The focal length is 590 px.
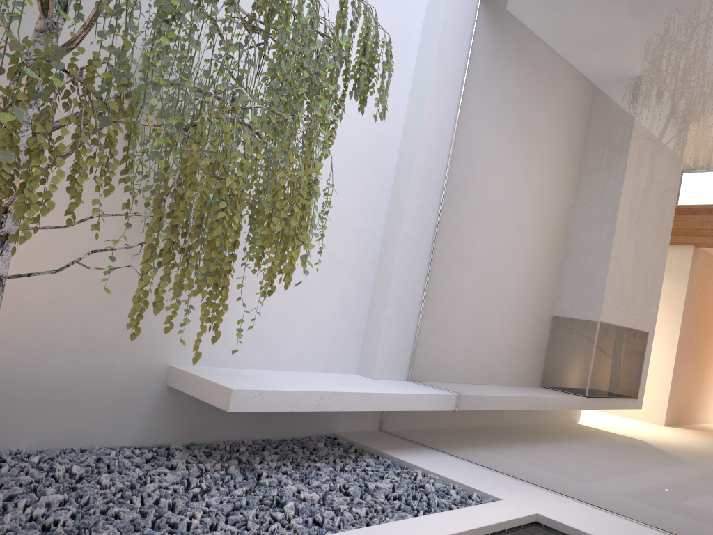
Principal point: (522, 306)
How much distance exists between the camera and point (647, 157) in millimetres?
3148

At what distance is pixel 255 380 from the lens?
2.95 metres

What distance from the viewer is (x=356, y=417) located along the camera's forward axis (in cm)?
397

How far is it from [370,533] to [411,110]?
9.29 ft

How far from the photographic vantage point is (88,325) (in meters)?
2.72

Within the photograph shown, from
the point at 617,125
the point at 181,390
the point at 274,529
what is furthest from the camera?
the point at 617,125

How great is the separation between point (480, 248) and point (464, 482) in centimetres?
148

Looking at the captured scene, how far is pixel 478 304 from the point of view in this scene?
3.74 m

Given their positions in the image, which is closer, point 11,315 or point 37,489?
point 37,489

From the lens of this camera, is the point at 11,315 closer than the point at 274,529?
No

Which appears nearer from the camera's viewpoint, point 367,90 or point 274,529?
point 274,529

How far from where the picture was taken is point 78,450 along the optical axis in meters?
2.74

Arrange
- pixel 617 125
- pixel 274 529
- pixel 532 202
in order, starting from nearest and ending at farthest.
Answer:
pixel 274 529, pixel 617 125, pixel 532 202

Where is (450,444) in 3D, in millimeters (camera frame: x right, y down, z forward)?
(-435, 874, 3718)

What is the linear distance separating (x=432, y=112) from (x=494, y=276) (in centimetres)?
123

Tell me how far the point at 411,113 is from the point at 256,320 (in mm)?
1692

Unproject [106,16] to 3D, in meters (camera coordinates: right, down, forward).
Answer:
(-1.31, -0.91, 1.83)

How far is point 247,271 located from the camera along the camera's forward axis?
328cm

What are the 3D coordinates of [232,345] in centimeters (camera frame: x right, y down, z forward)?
(-160, 21, 326)

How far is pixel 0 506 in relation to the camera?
1986 mm

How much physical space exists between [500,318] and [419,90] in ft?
5.49

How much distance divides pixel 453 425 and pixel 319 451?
81 cm

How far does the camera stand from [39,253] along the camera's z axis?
101 inches
